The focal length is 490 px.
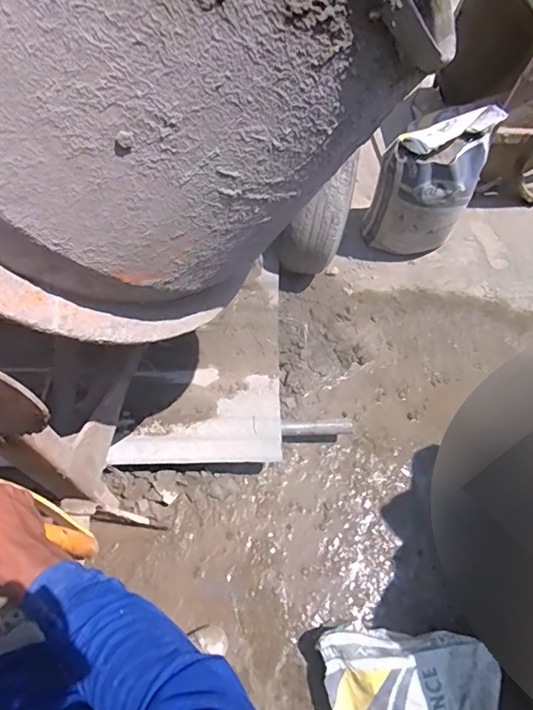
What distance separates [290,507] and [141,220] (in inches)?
43.68

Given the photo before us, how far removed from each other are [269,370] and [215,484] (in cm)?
40.1

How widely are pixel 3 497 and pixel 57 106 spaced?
388 millimetres

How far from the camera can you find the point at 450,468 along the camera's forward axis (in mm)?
1497

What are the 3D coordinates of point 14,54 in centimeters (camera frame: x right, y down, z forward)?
(-22.0, -26.3, 43.0)

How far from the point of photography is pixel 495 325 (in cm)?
180.5

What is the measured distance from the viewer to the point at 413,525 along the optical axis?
147.8 cm

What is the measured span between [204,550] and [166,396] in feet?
1.533

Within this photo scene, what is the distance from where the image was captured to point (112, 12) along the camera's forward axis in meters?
0.422

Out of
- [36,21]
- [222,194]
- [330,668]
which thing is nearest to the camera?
[36,21]

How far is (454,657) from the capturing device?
3.937 feet

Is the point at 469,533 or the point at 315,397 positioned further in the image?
the point at 315,397

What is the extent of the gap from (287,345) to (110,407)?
2.422 ft

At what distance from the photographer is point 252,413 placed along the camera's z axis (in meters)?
1.501

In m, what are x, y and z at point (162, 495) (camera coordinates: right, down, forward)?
(-0.303, 0.410, 1.433)

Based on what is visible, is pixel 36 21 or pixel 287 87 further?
pixel 287 87

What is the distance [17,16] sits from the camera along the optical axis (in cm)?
41.6

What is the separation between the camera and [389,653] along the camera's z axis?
1.181 m

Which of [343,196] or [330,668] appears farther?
[343,196]

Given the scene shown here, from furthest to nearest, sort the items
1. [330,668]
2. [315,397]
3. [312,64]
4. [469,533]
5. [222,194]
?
[315,397]
[469,533]
[330,668]
[222,194]
[312,64]

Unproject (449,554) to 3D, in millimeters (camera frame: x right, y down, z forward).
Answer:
(528, 573, 1417)

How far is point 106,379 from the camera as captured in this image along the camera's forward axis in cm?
119.5

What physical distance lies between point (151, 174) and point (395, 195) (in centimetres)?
131.0
